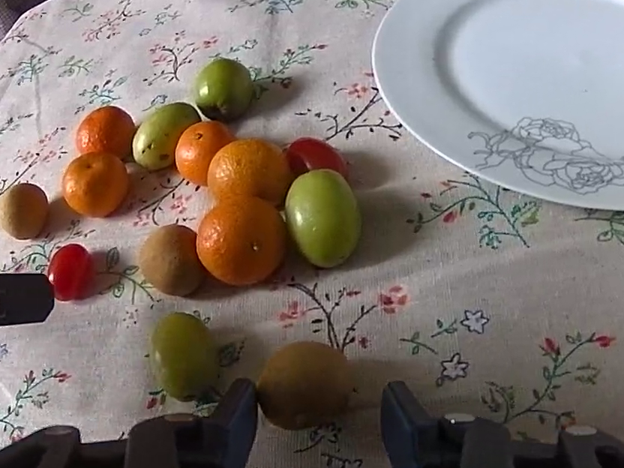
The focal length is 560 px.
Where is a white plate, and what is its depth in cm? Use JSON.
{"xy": [569, 77], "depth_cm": 23.6}
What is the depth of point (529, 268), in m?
0.189
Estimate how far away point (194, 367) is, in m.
0.181
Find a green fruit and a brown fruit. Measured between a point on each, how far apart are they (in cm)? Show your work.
Green fruit: pixel (323, 216), depth: about 19.7 cm
Brown fruit: pixel (169, 263), depth: about 20.3 cm
Offset across the image: about 6.0 cm
Depth offset = 20.3 - 19.7 = 0.6 cm
Straight-line distance = sqrt(offset across the image^2 + depth offset^2) = sqrt(6.0^2 + 0.6^2) = 6.0 cm
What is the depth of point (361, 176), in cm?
23.3
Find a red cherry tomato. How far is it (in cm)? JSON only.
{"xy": [69, 270], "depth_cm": 22.4}
